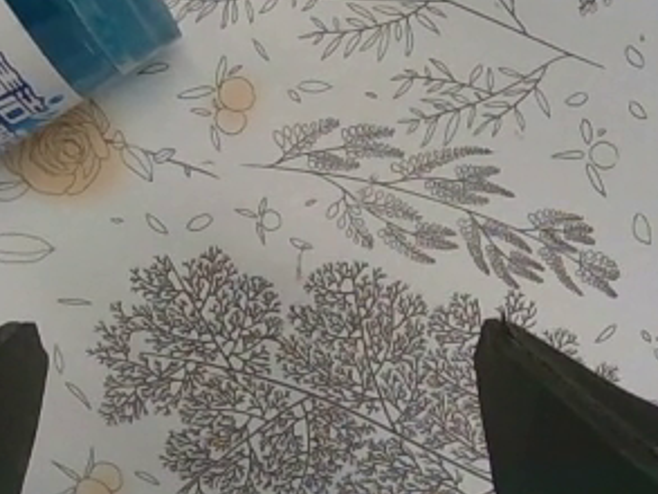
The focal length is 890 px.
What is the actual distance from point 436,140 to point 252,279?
66 mm

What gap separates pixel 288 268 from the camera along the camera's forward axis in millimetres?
251

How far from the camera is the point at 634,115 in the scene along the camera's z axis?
10.17 inches

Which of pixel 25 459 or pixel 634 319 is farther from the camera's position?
pixel 634 319

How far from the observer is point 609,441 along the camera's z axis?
95mm

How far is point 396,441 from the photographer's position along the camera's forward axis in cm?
25.7

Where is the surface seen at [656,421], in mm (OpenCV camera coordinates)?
(37, 19, 102)

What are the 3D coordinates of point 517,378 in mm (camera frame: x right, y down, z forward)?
(27, 19, 129)

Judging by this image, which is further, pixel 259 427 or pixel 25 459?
pixel 259 427

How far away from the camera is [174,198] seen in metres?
0.247

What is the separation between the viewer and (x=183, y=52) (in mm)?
245

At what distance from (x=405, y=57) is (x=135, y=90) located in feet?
0.252

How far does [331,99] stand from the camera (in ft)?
0.819

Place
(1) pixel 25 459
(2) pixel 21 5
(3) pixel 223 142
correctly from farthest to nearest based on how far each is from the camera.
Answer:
(3) pixel 223 142
(2) pixel 21 5
(1) pixel 25 459

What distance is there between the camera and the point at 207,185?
0.248m

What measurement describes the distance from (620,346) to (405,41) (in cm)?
10.8

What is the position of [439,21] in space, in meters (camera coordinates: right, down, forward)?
(0.031, -0.064, 0.251)

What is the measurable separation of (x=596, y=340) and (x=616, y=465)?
174 millimetres

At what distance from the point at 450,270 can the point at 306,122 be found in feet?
0.193

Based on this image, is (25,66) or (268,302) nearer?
(25,66)

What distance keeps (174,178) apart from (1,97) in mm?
65

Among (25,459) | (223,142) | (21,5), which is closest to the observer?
(25,459)

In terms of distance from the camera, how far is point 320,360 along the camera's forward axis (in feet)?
0.833
